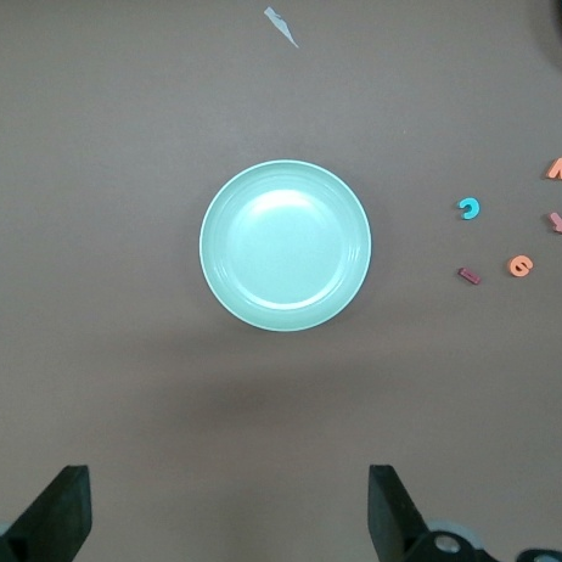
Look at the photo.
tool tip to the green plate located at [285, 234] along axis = 405 millimetres.
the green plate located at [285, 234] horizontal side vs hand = Right.
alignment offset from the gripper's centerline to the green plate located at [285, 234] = Right by 39 millimetres, then up by 102 millimetres.
